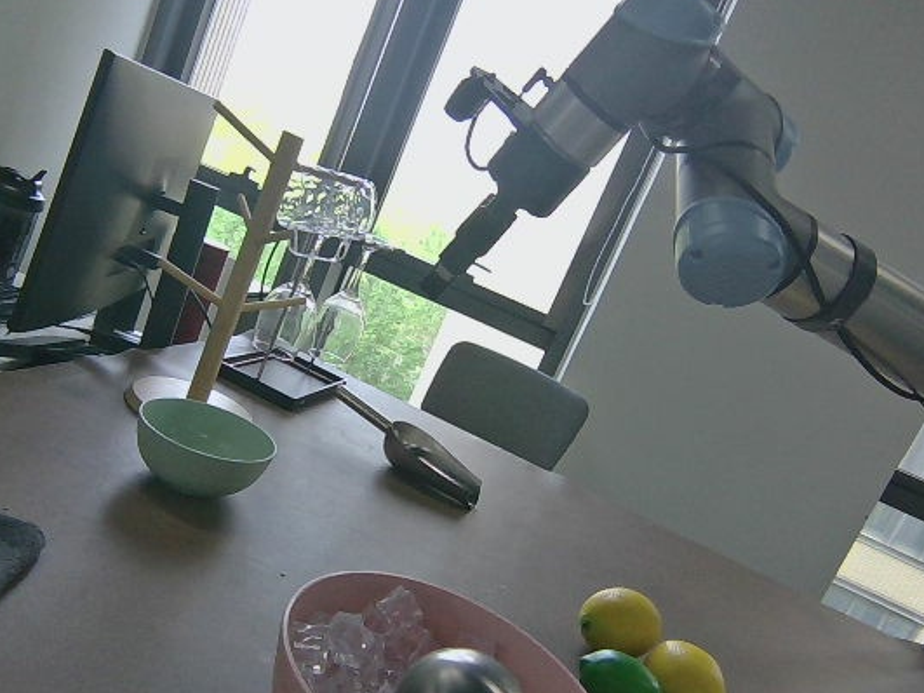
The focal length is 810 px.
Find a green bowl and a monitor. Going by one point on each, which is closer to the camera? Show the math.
Green bowl: at (187, 451), depth ≈ 70.5 cm
Monitor: at (145, 126), depth ≈ 97.8 cm
Compare the depths: 70.5 < 97.8
Closer to the camera: green bowl
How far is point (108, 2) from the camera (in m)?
2.556
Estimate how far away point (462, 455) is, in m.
1.219
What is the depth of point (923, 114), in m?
2.064
